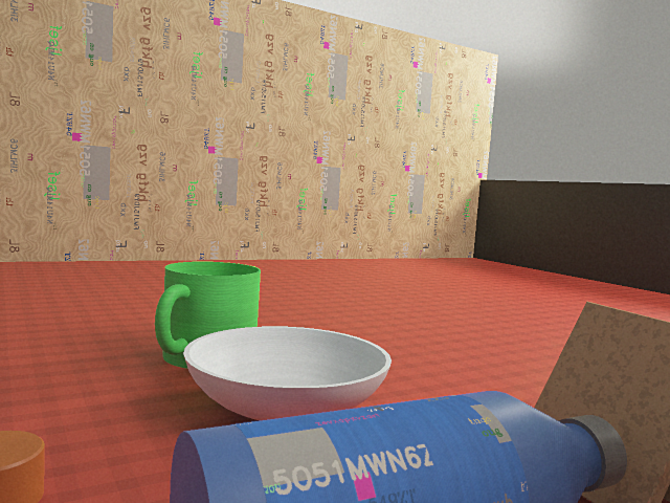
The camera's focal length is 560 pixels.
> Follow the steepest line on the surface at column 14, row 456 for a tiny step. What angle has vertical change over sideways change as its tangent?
~0°
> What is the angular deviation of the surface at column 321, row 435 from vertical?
~77°
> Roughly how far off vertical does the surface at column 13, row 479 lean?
~0°
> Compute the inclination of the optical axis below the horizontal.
~6°
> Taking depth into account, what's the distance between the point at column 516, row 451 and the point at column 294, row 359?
~0.229 m
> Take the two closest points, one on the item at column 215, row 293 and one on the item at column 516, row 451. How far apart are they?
~0.196 m
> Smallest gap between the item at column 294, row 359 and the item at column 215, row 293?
~0.015 m
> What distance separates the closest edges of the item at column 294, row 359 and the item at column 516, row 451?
~0.065 m
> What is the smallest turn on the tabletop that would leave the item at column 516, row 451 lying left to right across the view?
~27°
